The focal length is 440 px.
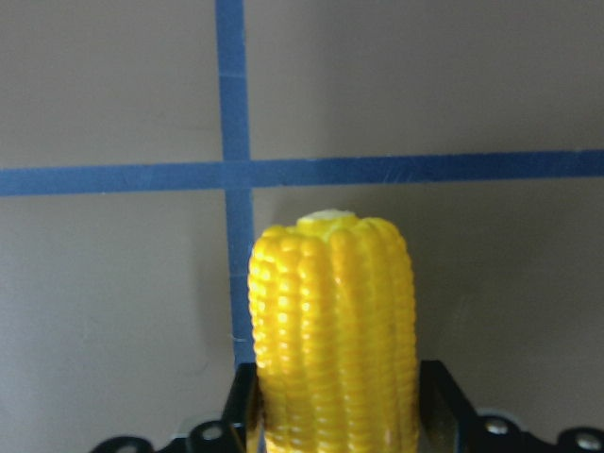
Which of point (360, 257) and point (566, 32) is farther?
point (566, 32)

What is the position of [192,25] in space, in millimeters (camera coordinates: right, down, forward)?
(-39, -69, 150)

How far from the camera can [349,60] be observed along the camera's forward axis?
0.499ft

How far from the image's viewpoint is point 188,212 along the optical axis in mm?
159

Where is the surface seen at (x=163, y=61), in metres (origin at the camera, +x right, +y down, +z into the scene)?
(-0.050, -0.057, 0.152)

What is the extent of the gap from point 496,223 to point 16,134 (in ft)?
0.578

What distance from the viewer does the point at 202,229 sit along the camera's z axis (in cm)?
16.0

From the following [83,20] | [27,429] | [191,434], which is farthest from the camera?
[27,429]

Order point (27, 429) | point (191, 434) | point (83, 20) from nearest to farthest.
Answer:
1. point (191, 434)
2. point (83, 20)
3. point (27, 429)

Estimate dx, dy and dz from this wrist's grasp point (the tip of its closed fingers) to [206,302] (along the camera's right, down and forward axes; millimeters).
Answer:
(-49, -30, 3)

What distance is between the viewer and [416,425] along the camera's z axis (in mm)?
111

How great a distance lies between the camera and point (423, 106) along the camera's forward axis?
0.154 metres

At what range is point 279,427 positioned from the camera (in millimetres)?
112

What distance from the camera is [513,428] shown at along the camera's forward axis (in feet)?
0.347

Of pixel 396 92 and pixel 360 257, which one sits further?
pixel 396 92

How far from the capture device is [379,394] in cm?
12.2

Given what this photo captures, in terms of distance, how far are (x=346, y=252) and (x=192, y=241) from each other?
6.8cm

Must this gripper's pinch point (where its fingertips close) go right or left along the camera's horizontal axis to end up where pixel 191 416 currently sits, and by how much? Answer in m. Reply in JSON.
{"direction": "left", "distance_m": 0.057}

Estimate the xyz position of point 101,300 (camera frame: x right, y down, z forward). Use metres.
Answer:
(-0.077, 0.028, 0.163)

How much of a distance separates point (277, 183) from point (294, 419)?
79 millimetres

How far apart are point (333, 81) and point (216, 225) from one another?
0.066 meters

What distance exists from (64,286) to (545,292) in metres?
0.180

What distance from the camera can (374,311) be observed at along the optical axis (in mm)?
119

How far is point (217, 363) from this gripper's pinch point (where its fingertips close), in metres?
0.047

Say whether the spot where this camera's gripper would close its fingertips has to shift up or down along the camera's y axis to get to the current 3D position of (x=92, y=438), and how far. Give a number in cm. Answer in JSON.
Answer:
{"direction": "down", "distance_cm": 2.5}

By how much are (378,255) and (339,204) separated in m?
0.042
